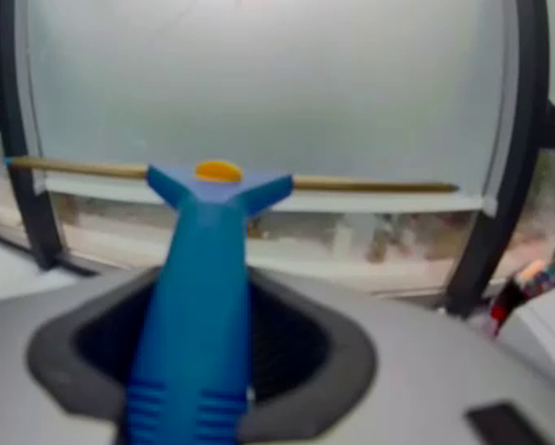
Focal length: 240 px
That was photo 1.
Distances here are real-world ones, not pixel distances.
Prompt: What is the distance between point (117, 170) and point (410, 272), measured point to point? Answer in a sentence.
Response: A string stretched from point (117, 170) to point (410, 272) would measure 124.5 cm.

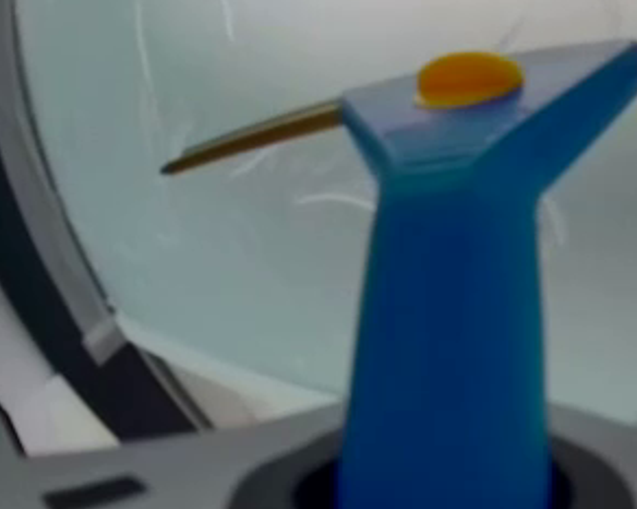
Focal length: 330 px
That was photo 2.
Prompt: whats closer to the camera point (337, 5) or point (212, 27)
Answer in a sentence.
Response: Of point (337, 5) and point (212, 27), nearest the camera position is point (337, 5).

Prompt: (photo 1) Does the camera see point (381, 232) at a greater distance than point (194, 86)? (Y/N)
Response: Y

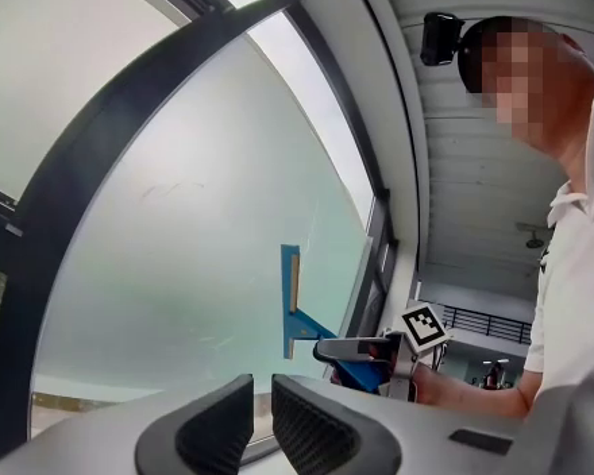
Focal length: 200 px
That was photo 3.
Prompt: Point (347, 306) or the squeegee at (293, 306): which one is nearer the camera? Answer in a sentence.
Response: Of the two, point (347, 306) and the squeegee at (293, 306), the one nearest the camera is the squeegee at (293, 306).

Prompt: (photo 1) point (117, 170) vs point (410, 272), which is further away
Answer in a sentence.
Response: Ranking point (117, 170) and point (410, 272) by depth, the farther comes out as point (410, 272).

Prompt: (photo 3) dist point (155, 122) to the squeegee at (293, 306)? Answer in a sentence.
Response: The actual distance between point (155, 122) and the squeegee at (293, 306) is close to 54.4 cm.

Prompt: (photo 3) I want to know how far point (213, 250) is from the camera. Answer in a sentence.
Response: Relative to the camera, point (213, 250) sits at a depth of 57.2 cm.

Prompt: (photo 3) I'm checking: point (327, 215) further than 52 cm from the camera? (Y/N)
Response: Y

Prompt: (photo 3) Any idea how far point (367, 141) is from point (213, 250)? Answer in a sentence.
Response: A straight line from point (367, 141) to point (213, 250) would be 152.6 cm long.

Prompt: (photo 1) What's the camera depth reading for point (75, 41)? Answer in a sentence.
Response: Point (75, 41) lies at roughly 42.9 cm from the camera.

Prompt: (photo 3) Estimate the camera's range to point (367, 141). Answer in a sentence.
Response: The distance from the camera to point (367, 141) comes out to 158.9 cm.

